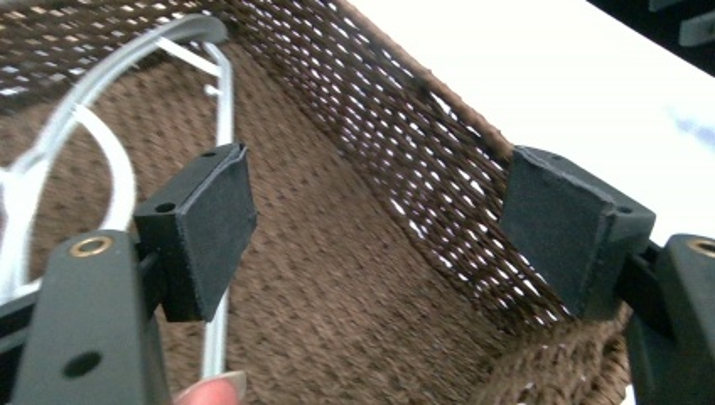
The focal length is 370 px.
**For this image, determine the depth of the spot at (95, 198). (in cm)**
about 24.4 centimetres

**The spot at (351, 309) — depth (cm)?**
about 23.6 centimetres

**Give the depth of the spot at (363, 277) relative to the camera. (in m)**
about 0.249 metres

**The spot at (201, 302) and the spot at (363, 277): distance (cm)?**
about 17.5 centimetres

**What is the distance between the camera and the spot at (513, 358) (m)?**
about 0.212 metres

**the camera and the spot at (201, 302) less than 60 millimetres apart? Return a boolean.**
false

